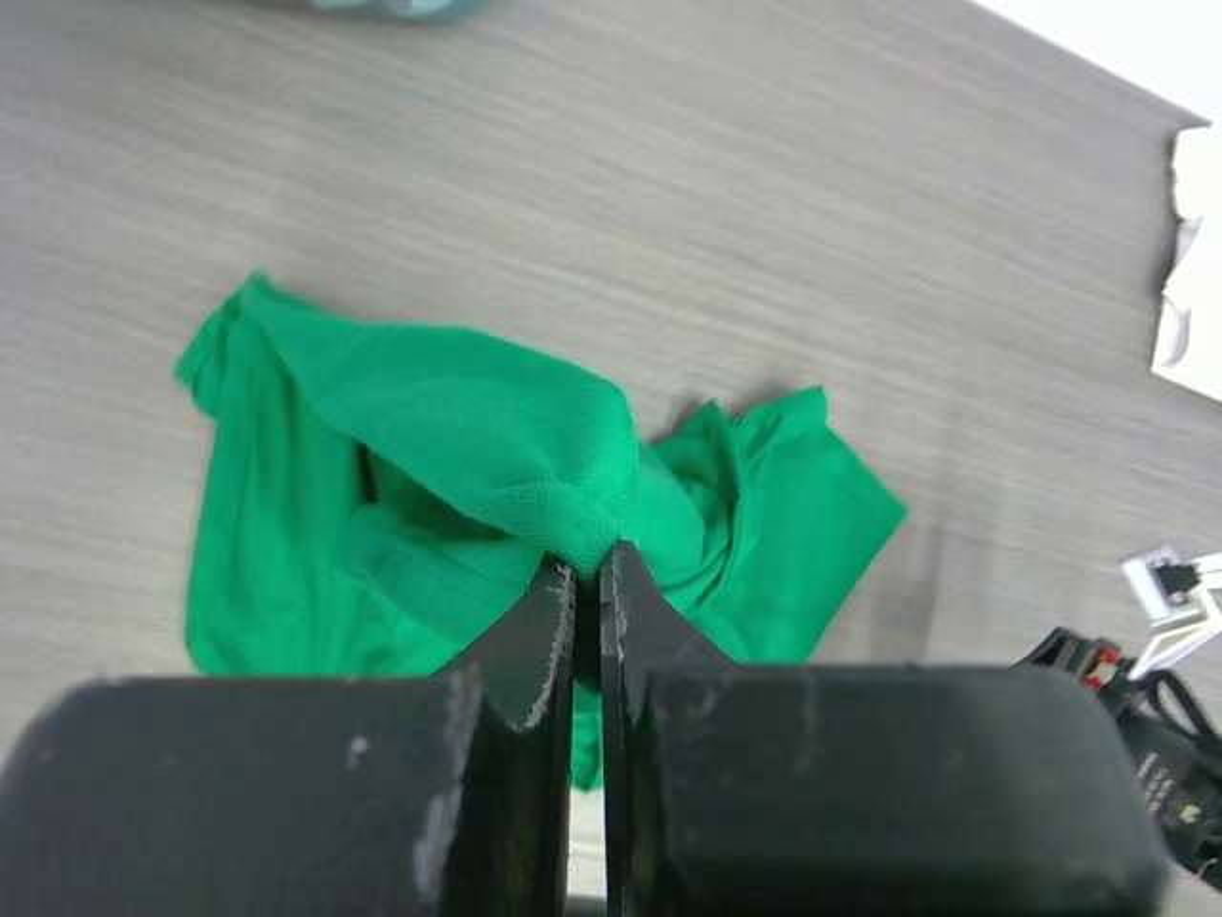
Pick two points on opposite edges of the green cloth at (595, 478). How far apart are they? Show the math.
True span ≈ 43.3 cm
Opposite edges: (209, 474), (879, 482)
Span in pixels = √((879 − 209)² + (482 − 474)²) = 670 px
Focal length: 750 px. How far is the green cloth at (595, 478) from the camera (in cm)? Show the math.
Depth = focal length × true span ÷ span in pixels = 750 × 43.3 ÷ 670 = 48.5 cm
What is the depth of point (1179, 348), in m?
0.612
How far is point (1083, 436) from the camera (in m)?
0.601
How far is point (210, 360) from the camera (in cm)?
41.7
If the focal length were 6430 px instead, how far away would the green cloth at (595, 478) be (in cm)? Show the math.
Depth = focal length × true span ÷ span in pixels = 6430 × 43.3 ÷ 670 = 415.6 cm
